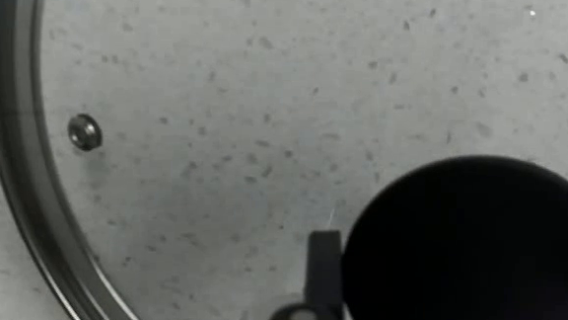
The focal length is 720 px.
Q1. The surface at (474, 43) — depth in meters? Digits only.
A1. 0.195

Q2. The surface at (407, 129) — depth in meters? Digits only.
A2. 0.209

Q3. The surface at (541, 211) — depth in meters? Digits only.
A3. 0.144

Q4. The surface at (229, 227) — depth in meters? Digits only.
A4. 0.236

